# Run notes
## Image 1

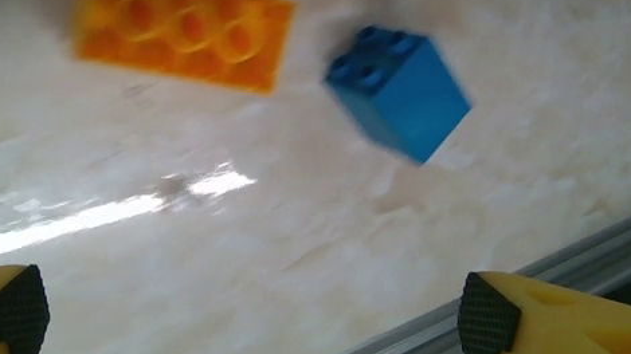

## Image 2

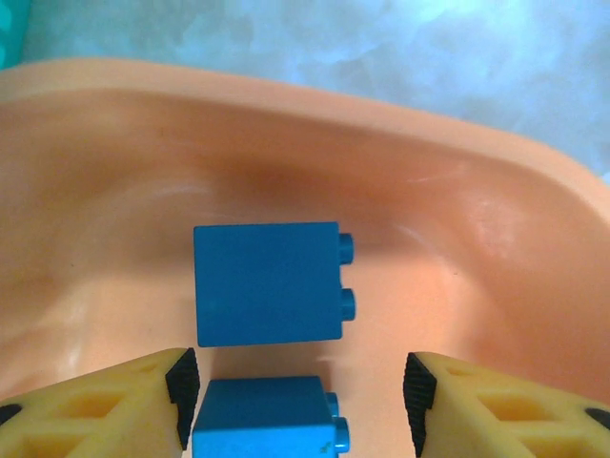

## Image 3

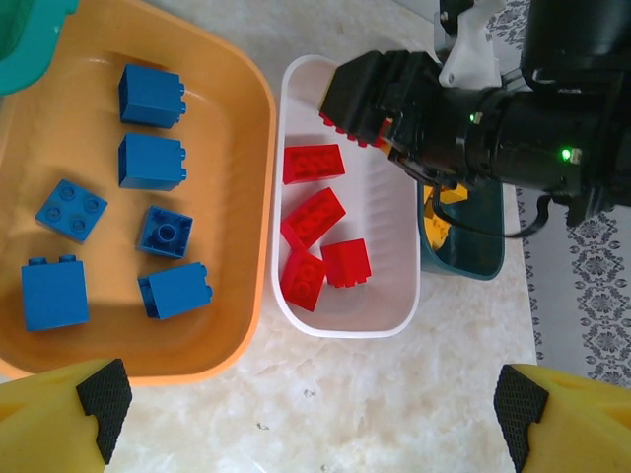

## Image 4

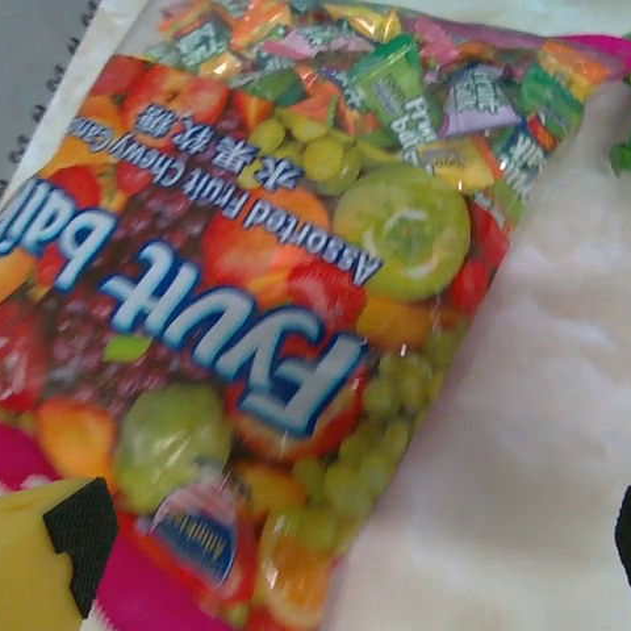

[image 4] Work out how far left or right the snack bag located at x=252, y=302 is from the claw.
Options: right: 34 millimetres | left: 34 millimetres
left: 34 millimetres
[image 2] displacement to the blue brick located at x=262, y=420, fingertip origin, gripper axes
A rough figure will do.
left: 11 millimetres; down: 19 millimetres; back: 1 millimetre
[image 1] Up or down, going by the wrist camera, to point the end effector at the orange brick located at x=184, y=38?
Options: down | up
up
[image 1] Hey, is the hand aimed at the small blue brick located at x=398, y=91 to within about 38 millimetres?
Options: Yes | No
No
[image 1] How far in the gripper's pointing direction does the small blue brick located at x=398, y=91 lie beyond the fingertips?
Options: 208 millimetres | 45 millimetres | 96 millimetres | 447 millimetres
96 millimetres
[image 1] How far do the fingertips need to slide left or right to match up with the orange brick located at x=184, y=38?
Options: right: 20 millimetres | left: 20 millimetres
left: 20 millimetres
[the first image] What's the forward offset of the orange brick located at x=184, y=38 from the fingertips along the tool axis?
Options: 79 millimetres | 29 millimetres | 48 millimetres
79 millimetres
